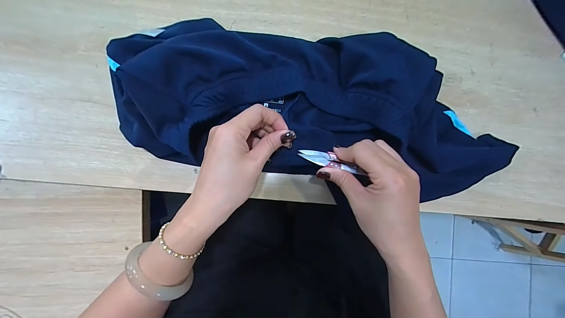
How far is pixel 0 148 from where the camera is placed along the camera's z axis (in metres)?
0.32

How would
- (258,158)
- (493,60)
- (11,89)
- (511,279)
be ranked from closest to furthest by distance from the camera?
(258,158), (11,89), (493,60), (511,279)

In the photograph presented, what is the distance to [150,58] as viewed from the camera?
271 millimetres

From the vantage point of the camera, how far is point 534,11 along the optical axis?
0.35 metres

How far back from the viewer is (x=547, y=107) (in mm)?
345

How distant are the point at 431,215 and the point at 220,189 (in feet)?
3.99

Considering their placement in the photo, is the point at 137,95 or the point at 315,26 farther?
the point at 315,26

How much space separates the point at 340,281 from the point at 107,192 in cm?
36.9

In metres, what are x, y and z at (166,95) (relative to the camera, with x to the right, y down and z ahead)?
(-0.139, -0.076, 0.284)

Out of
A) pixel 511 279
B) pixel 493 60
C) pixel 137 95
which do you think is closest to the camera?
pixel 137 95

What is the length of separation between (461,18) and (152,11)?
0.45 metres

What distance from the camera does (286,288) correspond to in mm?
329

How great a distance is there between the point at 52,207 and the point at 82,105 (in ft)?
0.55

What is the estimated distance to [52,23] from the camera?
0.32 meters

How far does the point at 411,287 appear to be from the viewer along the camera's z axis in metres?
0.24

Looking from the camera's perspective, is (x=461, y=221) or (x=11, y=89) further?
(x=461, y=221)

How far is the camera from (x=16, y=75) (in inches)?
12.55

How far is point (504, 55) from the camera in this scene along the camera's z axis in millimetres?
348

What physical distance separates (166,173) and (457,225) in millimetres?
1305

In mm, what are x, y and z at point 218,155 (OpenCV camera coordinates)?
(-59, -3, 220)

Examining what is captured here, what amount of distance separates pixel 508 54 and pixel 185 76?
45.5 cm

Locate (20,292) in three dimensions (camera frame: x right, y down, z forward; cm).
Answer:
(-38.4, 19.6, 34.9)

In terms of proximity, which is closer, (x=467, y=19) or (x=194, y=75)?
(x=194, y=75)
